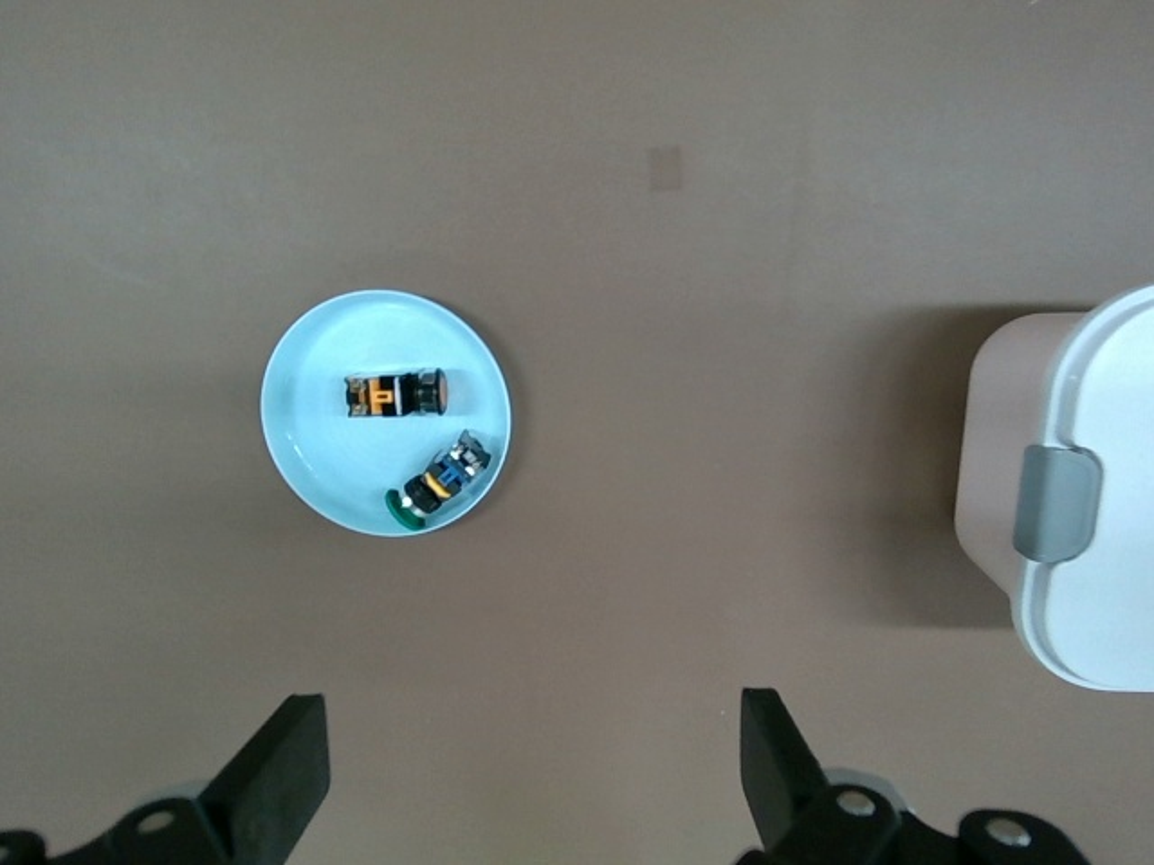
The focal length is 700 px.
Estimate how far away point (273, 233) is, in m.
0.51
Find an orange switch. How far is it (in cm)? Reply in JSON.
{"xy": [393, 391], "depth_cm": 49.0}
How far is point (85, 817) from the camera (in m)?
0.62
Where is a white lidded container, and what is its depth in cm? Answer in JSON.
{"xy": [1089, 595], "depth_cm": 38.7}
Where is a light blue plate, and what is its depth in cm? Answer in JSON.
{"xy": [311, 440], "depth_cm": 53.4}
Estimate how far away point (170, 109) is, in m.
0.49
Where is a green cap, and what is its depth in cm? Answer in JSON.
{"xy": [437, 485], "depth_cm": 50.5}
